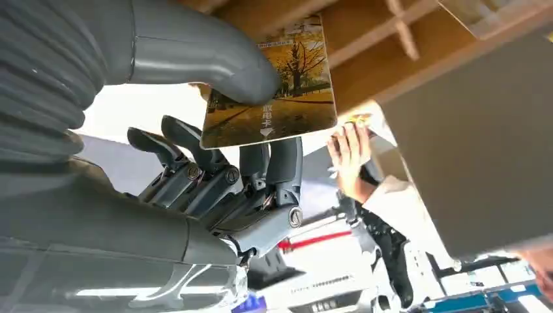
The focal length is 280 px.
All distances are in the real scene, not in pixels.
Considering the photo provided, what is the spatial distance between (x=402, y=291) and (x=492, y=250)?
71.29 inches

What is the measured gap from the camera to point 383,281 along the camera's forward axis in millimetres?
1711

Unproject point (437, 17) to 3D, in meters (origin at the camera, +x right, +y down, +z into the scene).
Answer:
(0.084, -0.074, 0.146)

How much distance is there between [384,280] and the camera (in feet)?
5.620

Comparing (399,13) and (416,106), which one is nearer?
(399,13)

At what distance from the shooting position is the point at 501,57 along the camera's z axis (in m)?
0.249

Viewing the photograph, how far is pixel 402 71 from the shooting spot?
149 mm

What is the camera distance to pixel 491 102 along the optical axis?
23.7 centimetres

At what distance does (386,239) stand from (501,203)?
180.6 cm

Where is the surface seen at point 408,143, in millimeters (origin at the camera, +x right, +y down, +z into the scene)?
(122, -14, 261)

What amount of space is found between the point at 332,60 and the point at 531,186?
17.5 centimetres

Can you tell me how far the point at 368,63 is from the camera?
160 millimetres

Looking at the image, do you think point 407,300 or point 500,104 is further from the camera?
point 407,300

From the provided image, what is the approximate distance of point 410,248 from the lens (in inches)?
73.74

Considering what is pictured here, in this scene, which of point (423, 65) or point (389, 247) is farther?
point (389, 247)

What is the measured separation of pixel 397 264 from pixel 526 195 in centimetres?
181.8

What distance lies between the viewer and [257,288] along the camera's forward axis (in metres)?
1.214
